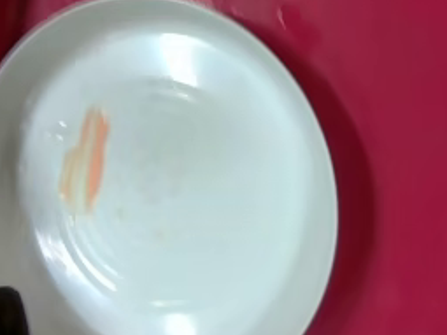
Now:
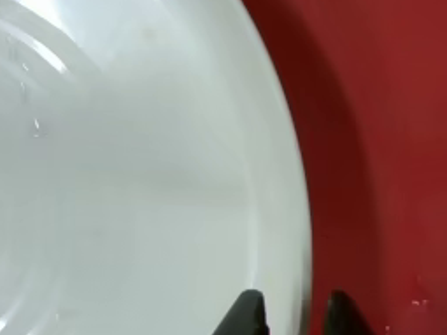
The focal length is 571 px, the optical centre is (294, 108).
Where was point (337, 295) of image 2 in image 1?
on the gripper
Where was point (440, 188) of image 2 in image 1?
out of view
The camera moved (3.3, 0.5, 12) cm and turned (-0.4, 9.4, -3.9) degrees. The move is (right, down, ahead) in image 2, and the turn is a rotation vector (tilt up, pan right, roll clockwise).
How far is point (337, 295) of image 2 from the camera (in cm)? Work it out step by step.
Same point in image 1: it moves with the camera, so can't triangulate
Estimated depth ≈ 8.9 cm
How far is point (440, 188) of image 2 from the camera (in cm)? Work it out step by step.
Same point in image 1: out of view, so can't triangulate
Estimated depth ≈ 12.2 cm
